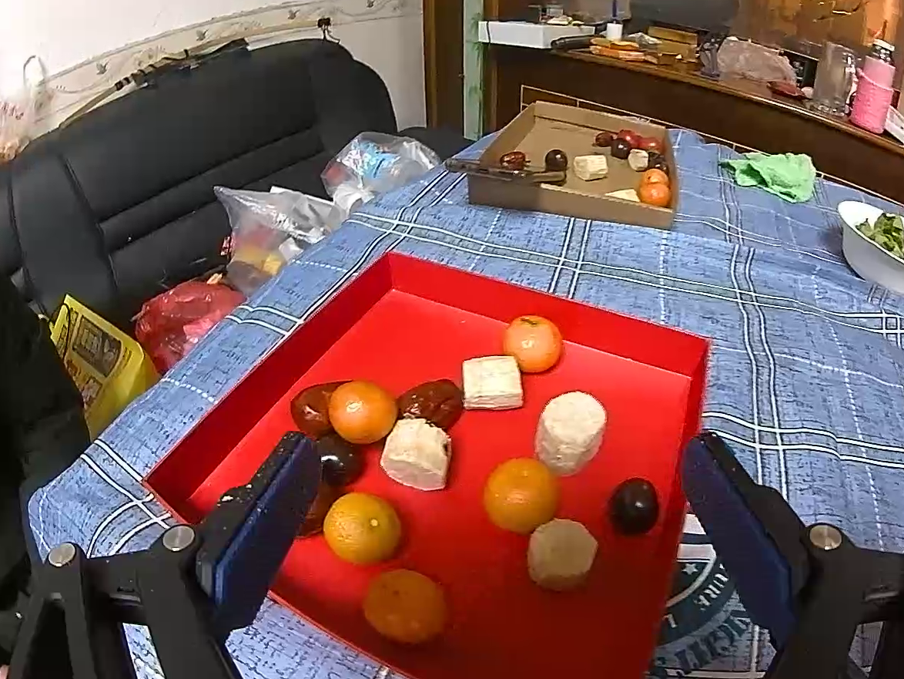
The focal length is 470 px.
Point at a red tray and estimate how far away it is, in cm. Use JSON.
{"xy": [548, 661], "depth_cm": 15.4}
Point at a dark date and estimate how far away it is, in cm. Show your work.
Position in the image: (436, 404)
Endpoints: (405, 392), (462, 410)
Apparent span = sqrt((462 - 405)**2 + (410 - 392)**2) = 60 px
Actual span ~ 3.2 cm
Depth = focal length * actual span / apparent span = 470 * 3.2 / 60 = 25.1 cm
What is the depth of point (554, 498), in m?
0.200
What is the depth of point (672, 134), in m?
0.680
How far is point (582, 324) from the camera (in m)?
0.303
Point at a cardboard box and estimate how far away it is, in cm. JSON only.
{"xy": [544, 126], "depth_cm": 67.7}
